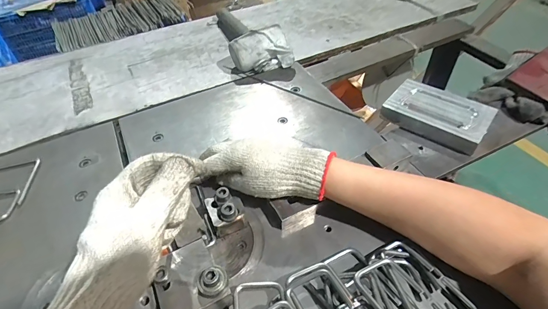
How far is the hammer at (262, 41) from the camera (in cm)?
66.7
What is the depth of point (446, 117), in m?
0.471
